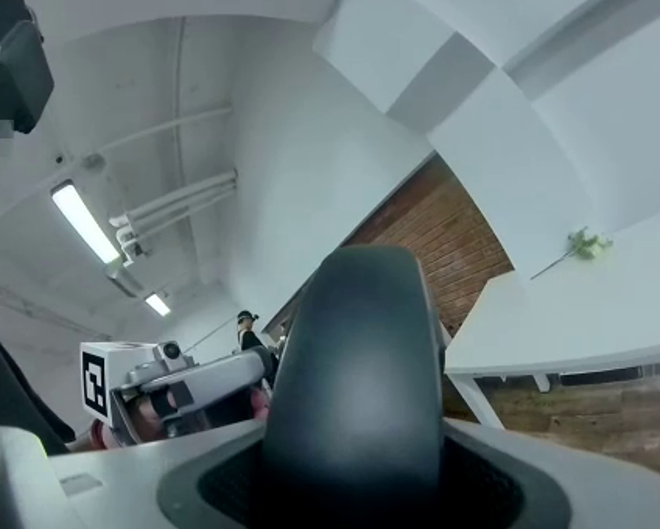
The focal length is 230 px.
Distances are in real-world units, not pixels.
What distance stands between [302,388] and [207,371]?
11.3 cm

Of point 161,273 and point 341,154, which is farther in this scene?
point 161,273

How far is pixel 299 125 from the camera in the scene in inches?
58.55

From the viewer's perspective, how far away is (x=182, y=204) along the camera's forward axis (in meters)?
2.127

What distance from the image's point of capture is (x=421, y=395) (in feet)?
0.212

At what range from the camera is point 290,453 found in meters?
0.060

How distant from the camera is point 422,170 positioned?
1.180 m

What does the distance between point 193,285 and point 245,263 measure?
75.48 inches

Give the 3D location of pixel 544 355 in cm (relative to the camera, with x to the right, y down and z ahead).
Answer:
(50.2, 19.7, 38.9)

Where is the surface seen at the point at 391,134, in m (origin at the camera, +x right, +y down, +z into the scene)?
(0.285, -0.652, 1.093)

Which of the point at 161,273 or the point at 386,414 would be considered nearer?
the point at 386,414

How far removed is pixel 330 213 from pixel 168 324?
4.704 meters

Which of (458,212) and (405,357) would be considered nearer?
(405,357)

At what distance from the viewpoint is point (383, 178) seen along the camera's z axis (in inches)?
48.81

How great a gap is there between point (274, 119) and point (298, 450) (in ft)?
6.414

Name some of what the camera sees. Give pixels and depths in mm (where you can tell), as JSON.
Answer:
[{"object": "white table", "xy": [598, 308]}, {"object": "handset", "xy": [341, 411], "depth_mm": 64}]

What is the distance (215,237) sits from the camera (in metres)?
3.711

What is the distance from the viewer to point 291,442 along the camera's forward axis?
0.061 metres
